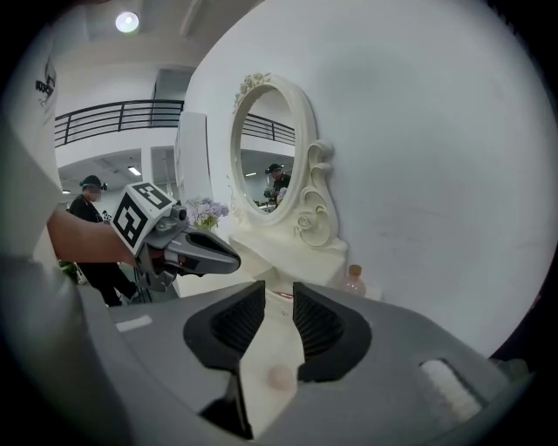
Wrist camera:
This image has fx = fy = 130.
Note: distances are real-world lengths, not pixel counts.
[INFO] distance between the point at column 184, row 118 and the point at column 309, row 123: 129.0 centimeters
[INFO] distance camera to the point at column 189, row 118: 90.6 centimeters
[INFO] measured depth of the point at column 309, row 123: 32.5 centimeters
